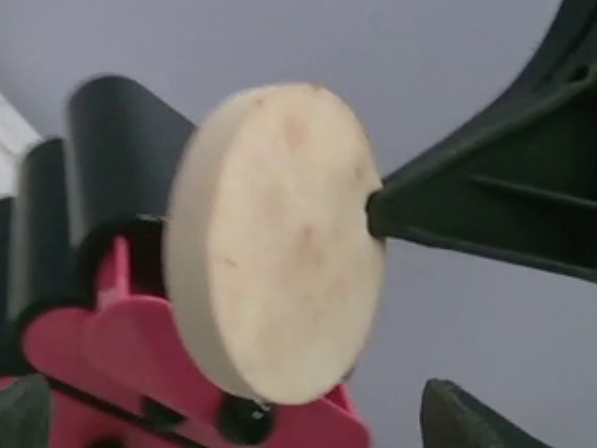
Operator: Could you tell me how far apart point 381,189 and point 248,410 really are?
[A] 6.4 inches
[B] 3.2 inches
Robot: A
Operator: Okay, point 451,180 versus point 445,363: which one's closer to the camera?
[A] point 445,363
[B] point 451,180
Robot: B
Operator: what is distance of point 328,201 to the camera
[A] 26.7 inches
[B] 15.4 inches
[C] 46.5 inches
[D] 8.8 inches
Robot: D
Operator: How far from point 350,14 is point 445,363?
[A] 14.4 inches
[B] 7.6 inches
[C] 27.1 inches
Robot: A
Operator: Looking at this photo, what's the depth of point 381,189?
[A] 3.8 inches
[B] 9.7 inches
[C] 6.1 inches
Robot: B
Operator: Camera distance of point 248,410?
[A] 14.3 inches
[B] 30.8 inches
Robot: A
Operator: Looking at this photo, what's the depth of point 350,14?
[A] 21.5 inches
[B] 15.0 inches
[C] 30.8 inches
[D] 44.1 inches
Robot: C
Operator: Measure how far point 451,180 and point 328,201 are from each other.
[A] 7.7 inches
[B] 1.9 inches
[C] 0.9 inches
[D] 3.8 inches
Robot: B
